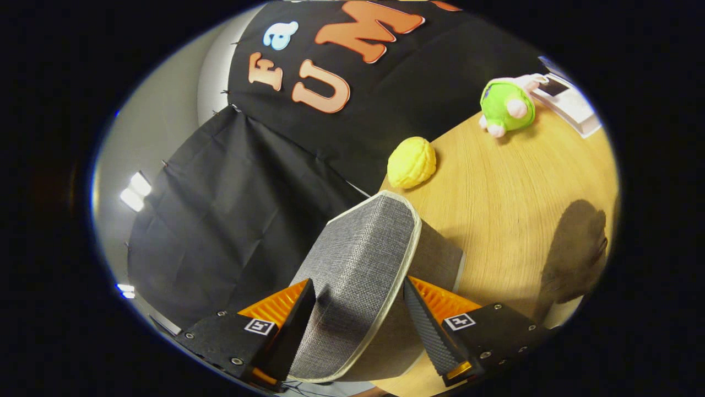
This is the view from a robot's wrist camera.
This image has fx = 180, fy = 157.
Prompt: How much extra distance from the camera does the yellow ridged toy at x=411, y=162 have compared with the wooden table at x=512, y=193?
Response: 23 centimeters

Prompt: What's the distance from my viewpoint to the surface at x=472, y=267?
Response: 20 centimeters

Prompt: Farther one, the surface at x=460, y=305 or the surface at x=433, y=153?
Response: the surface at x=433, y=153

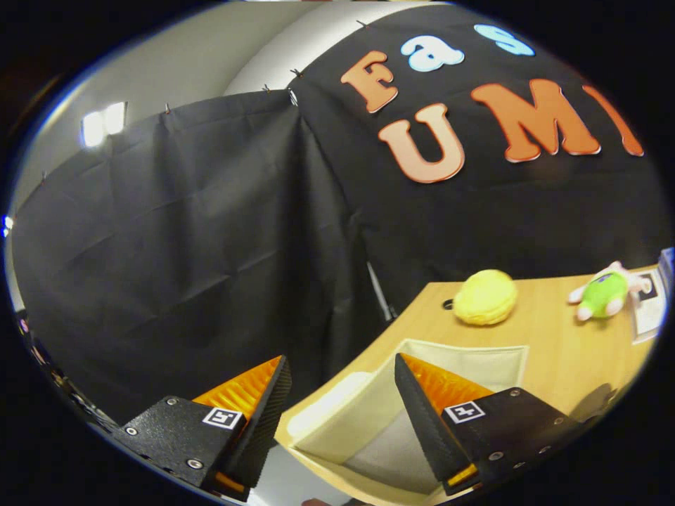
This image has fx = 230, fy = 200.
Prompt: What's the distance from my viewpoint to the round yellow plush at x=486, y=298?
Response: 42 centimeters

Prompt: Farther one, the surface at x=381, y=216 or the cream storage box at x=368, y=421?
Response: the surface at x=381, y=216

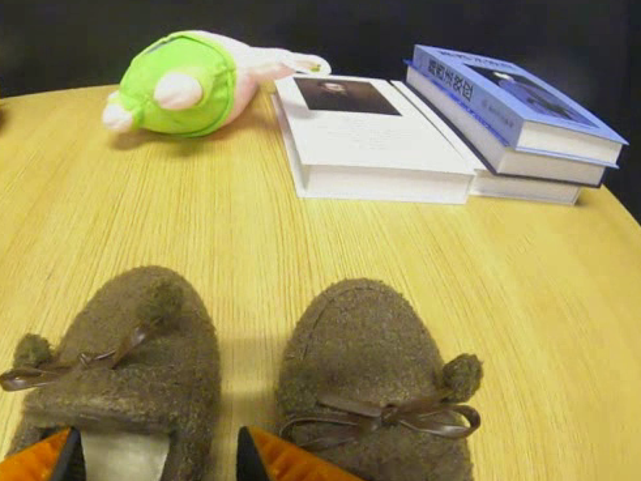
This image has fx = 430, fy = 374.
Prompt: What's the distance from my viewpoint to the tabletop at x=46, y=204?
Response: 32 centimeters

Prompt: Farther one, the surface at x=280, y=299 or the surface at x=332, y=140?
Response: the surface at x=332, y=140

